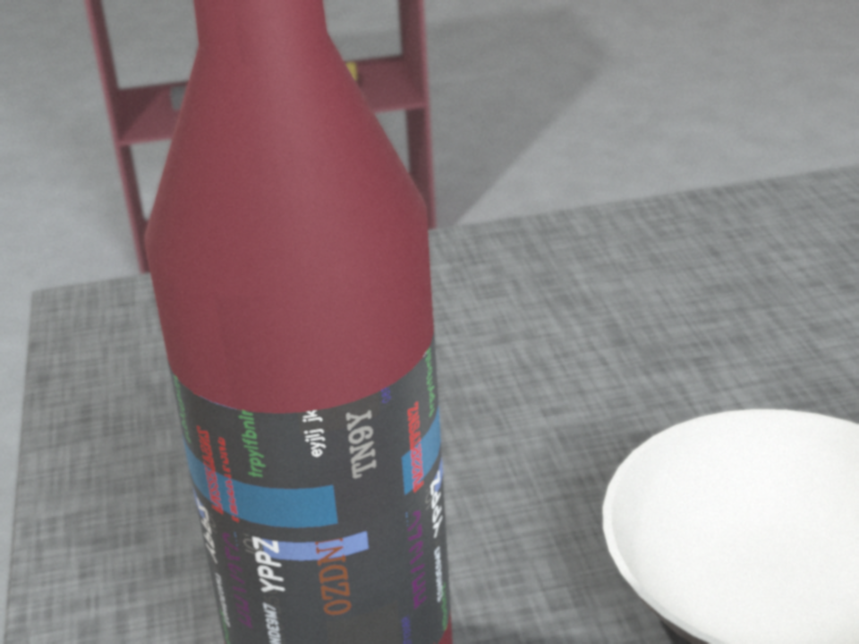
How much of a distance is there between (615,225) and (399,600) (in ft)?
1.229

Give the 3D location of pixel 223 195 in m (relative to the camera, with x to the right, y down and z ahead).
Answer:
(-0.050, -0.031, 0.308)

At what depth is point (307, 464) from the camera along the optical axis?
1.112ft

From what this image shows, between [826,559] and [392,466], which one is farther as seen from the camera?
[826,559]

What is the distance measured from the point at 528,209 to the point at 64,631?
1.876m

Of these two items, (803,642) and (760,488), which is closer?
(803,642)

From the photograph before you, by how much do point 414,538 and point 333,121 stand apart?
130 millimetres

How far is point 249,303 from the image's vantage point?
31.2cm

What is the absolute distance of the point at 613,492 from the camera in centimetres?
47.1

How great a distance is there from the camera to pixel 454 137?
2567 millimetres

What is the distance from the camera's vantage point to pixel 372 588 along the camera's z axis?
369 mm

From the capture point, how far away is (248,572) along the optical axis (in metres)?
0.368

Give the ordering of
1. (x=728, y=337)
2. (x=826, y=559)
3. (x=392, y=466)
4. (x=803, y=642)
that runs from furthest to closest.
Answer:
(x=728, y=337) > (x=826, y=559) > (x=803, y=642) > (x=392, y=466)

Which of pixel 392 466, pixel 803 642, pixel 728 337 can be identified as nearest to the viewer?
pixel 392 466

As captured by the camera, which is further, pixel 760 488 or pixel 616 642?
pixel 760 488

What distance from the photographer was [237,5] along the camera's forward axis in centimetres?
29.3

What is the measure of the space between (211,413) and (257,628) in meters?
0.080

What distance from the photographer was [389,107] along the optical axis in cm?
205.6

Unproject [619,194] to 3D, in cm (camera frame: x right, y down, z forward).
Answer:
(34.8, -23.4, 232.5)

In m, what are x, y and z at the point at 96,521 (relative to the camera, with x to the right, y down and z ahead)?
(-0.138, 0.082, 0.524)

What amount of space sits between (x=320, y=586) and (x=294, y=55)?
5.99 inches

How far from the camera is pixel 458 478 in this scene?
0.534 meters

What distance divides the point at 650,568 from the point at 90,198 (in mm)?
2114
